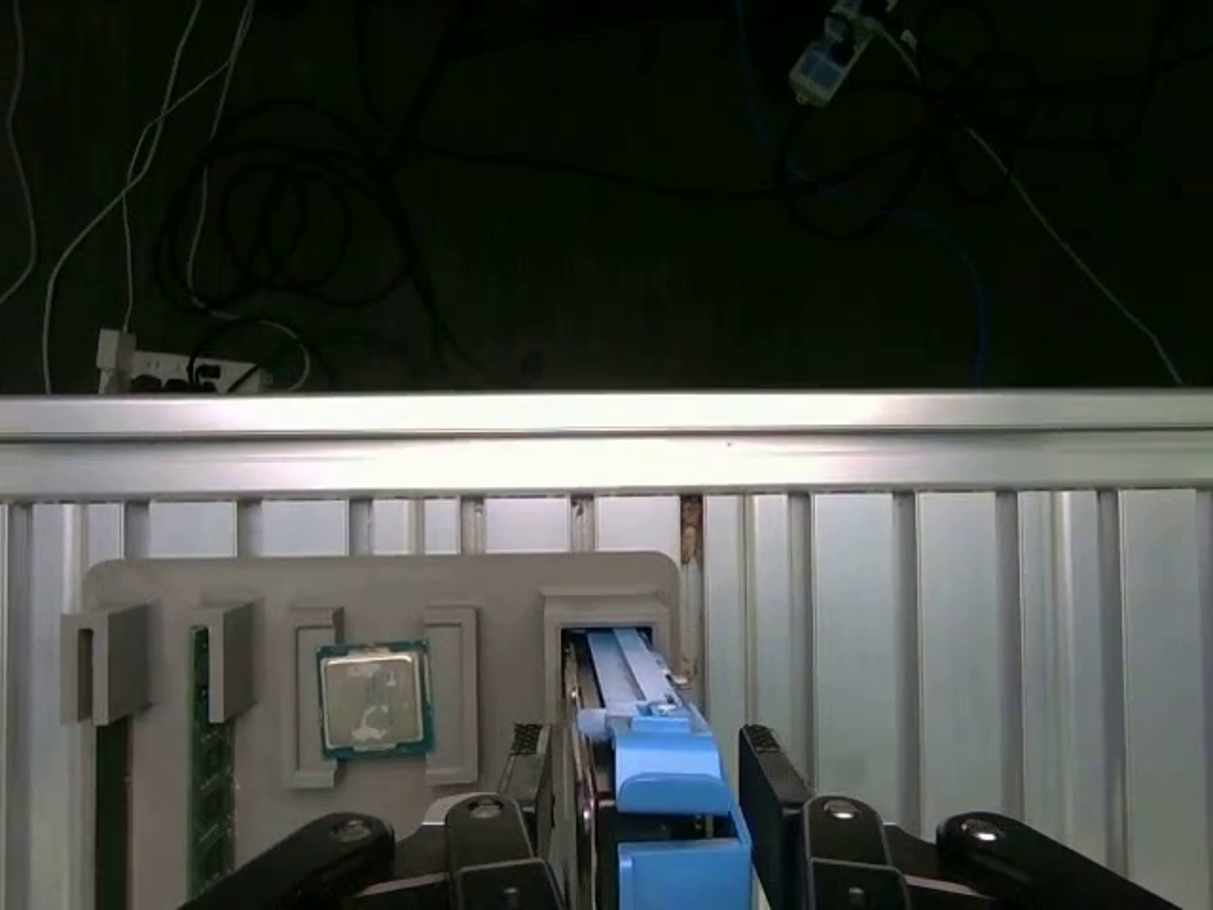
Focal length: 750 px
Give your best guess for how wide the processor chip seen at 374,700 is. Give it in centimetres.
3.6 cm
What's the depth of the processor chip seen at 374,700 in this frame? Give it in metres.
0.246 m
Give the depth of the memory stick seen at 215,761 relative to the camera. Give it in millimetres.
241 mm
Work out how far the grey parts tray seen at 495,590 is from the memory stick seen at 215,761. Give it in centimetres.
10.5 cm
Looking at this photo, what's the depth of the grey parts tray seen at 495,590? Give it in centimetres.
26.1 cm
